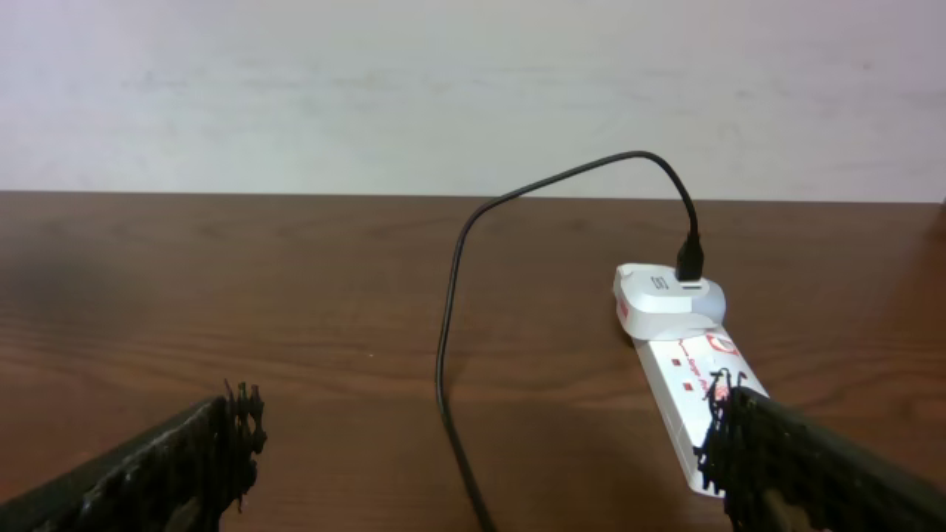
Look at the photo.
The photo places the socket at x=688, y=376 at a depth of 30.4 centimeters.
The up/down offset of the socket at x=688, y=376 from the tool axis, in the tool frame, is 12.0 centimeters down.
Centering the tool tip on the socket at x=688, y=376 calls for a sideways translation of 13.9 centimeters right.
